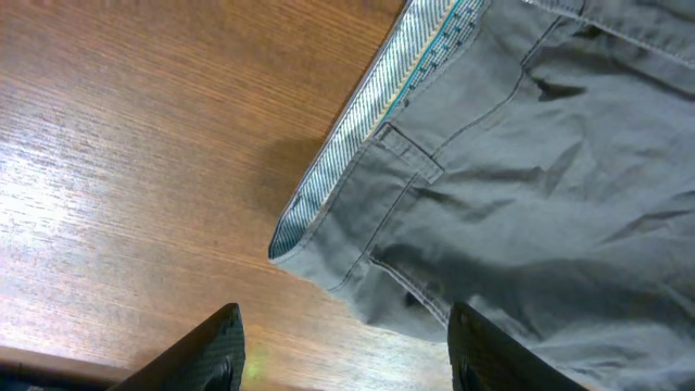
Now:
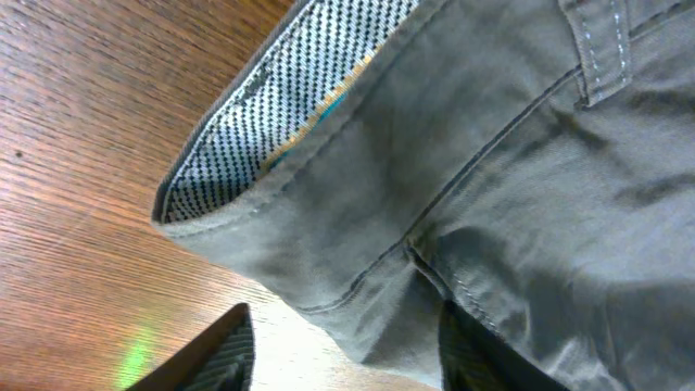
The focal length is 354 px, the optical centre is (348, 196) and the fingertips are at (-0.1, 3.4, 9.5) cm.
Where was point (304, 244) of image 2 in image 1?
[320, 260]
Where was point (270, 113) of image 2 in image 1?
[304, 210]
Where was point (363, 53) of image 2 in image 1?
[336, 182]
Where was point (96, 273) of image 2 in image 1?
[240, 294]
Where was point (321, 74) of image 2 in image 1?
[320, 193]
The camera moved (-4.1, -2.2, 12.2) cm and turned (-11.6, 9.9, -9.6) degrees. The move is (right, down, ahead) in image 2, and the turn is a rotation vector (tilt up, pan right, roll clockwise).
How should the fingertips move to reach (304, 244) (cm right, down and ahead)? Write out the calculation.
In image 1: (320, 260)
Lens distortion: small
Without the rotation = (320, 260) rotated by (11.6, -9.9, 9.6) degrees = (253, 178)
Shift in y = 178 - 244 = -66 px
Pixels from centre = 178 - 196 = -18 px
Depth = (focal length × move down - pixels from centre × move ahead) / shift = (354 × (-2.2) - (-18) × 12.2) / (-66) = (-778.8 - (-219.6)) / (-66) = -559.2 / (-66) = 8.5 cm
Right of the camera = (x - centre x) × depth / focal length = (304 - 348) × 8.5 / 354 = -1.1 cm
Down from the camera = (y - centre y) × depth / focal length = (244 - 196) × 8.5 / 354 = 1.2 cm
From the fingertips = (right, down, depth) - fingertips = (-1.1, 1.2, 8.5) - (-0.1, 3.4, 9.5) = (-1.0, -2.2, -1.0) cm
Is that point where the fingertips would close? no
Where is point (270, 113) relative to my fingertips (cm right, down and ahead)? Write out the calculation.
In image 1: (304, 210)
Lens distortion: small, but there's too little parallax to triangulate reliably
Depth by eye ≈ 8.4 cm
Right of the camera = (x - centre x) × depth / focal length = (270 - 348) × 8.4 / 354 = -1.9 cm
Down from the camera = (y - centre y) × depth / focal length = (113 - 196) × 8.4 / 354 = -2.0 cm
From the fingertips = (right, down, depth) - fingertips = (-1.9, -2.0, 8.4) - (-0.1, 3.4, 9.5) = (-1.8, -5.4, -1.1) cm
Is that point where the fingertips would close? no
